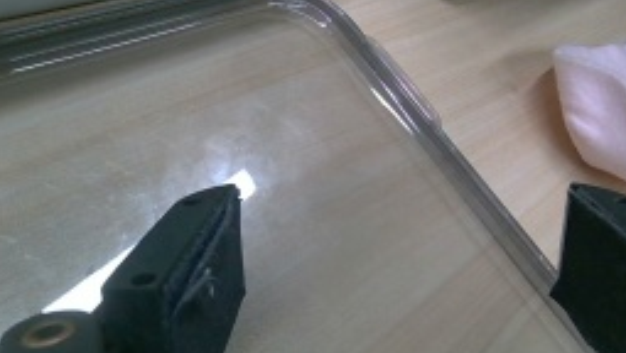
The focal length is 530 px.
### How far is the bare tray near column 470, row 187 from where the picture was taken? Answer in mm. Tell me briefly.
Close to 180mm.

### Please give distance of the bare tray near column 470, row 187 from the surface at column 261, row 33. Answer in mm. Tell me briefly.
About 88mm, straight-line.

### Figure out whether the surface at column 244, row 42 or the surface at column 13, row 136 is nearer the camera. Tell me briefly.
The surface at column 13, row 136 is nearer the lens.

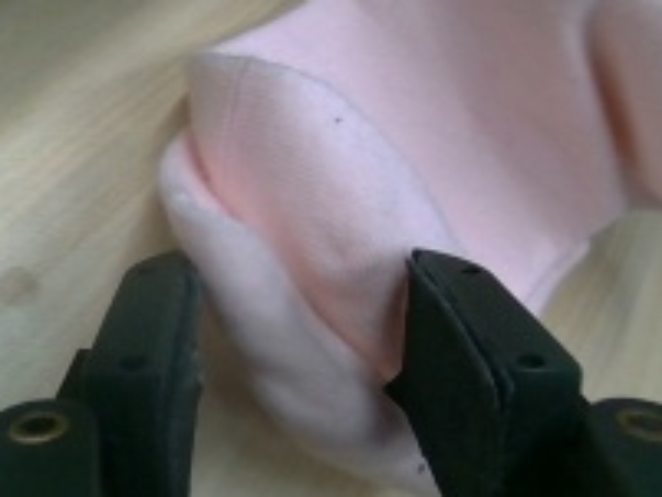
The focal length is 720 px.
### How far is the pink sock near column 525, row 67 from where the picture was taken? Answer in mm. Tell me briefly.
Close to 134mm.

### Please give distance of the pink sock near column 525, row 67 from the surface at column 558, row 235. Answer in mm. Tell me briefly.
About 35mm, straight-line.

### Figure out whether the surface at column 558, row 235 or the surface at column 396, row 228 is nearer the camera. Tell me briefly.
The surface at column 396, row 228 is nearer the lens.

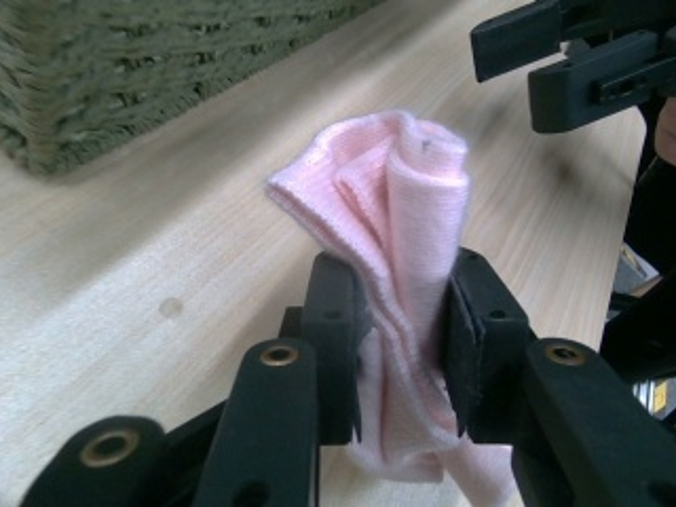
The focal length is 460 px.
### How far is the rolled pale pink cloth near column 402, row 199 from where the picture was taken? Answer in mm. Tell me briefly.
Close to 81mm.

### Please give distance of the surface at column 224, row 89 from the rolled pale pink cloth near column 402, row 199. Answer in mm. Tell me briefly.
About 118mm, straight-line.

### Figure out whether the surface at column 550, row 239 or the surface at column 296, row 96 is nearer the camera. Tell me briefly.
The surface at column 296, row 96 is nearer the lens.

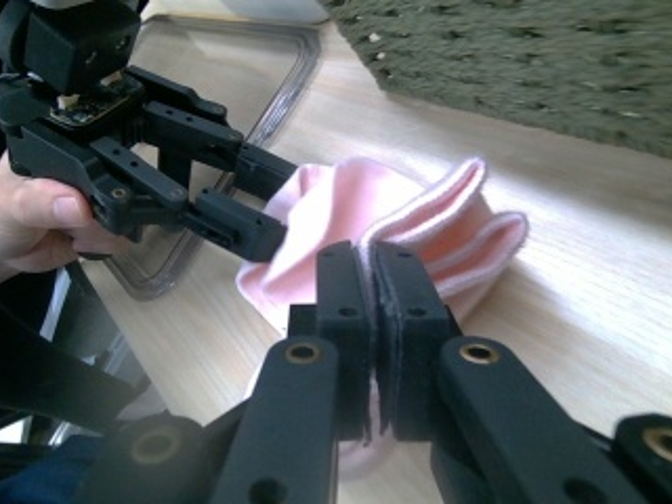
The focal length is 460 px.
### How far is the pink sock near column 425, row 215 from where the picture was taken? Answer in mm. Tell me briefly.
Close to 133mm.

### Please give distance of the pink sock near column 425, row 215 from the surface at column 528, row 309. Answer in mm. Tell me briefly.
About 54mm, straight-line.

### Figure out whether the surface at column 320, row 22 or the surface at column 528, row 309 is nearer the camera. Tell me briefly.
The surface at column 528, row 309 is nearer the lens.

